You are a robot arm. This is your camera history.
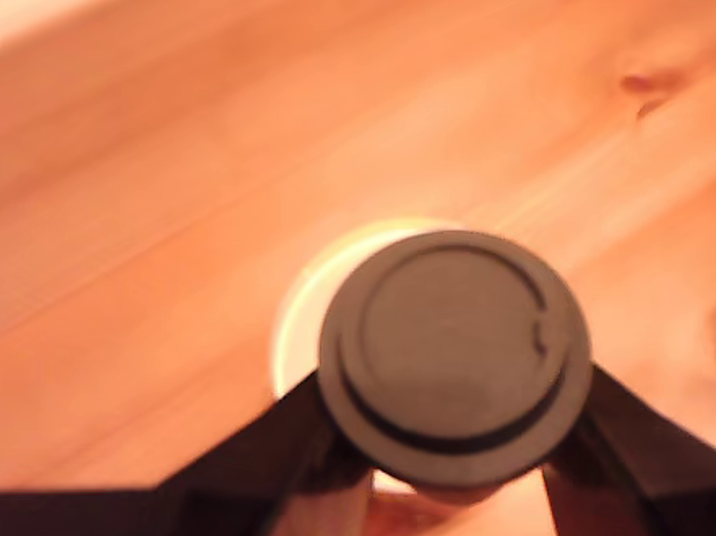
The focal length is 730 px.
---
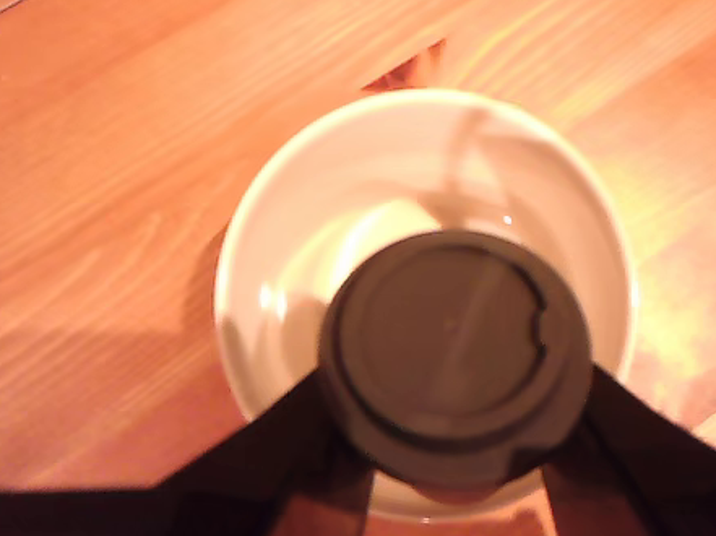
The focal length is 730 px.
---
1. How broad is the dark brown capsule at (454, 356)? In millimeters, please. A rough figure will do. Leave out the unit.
33
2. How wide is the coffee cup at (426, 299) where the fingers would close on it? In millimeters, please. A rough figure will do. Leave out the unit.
33
